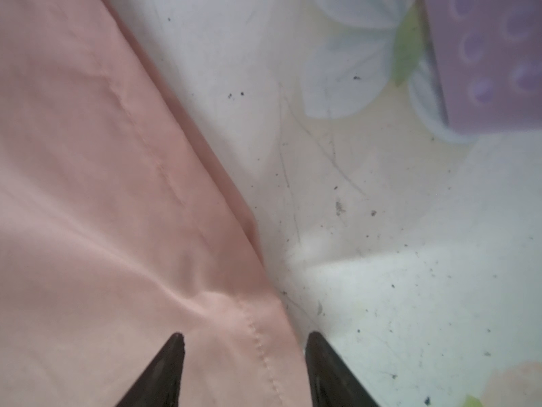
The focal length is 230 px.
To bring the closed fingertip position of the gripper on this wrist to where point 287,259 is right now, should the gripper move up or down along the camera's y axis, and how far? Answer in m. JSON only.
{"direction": "up", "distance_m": 0.026}

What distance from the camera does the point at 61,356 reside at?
11.3cm

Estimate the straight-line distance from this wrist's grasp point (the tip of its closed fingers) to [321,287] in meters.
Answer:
0.055

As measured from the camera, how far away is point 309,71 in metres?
0.111

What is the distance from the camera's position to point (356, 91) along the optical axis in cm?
11.3

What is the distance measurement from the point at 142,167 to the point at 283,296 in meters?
0.099

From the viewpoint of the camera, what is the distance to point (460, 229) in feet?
0.411

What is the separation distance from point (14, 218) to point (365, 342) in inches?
7.70

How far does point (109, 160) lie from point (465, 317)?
0.200m

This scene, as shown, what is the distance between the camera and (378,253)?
0.126 m

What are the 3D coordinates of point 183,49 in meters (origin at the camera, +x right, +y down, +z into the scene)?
(-0.041, -0.067, 0.105)

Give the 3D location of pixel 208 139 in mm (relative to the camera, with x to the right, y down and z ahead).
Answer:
(-32, -30, 112)

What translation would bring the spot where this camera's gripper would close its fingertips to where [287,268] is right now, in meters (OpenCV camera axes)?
(0.020, -0.021, 0.035)

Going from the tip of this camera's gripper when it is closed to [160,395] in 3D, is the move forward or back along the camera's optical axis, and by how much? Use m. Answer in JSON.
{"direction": "back", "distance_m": 0.031}

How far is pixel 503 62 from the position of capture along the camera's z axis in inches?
3.31

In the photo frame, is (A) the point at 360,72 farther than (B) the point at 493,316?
No

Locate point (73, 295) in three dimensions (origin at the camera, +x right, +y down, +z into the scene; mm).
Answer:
(-105, 45, 107)

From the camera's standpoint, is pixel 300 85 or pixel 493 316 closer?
pixel 300 85

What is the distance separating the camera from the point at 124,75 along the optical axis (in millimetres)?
101

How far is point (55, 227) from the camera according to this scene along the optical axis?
3.94 inches

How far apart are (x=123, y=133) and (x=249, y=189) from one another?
0.066 metres

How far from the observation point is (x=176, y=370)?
0.075m

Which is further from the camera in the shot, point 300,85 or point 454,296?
point 454,296

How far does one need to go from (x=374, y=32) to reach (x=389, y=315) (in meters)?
0.132

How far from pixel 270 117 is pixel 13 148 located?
120mm
